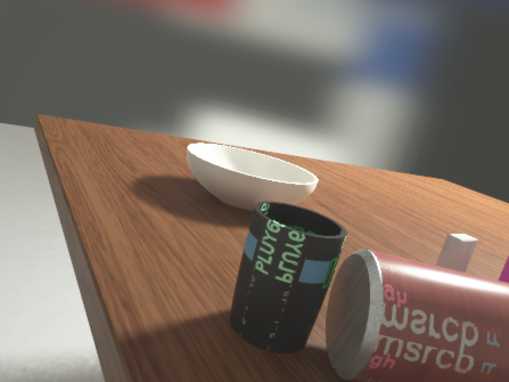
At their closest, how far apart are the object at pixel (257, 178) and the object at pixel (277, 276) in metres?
0.176 meters
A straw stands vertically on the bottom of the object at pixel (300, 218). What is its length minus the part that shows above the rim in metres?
0.075 meters
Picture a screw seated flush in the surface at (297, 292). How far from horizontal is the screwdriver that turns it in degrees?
2 degrees
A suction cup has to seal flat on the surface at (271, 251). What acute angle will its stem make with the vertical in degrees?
89 degrees
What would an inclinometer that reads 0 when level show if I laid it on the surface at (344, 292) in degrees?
90 degrees
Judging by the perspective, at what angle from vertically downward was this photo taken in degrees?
76 degrees
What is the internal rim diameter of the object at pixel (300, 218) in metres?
0.051 meters
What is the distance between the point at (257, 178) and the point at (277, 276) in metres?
0.232 meters
